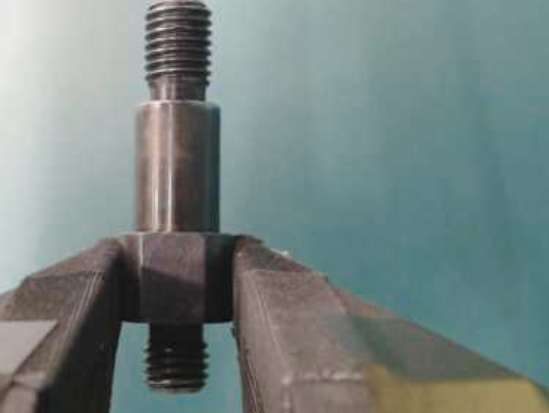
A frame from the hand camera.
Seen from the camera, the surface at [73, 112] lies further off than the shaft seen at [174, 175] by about 3.5 inches.
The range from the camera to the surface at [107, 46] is 9.9 inches.
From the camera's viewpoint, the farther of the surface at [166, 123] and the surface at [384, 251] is the surface at [384, 251].
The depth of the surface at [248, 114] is 9.6 inches.
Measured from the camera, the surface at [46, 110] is 9.5 inches away.
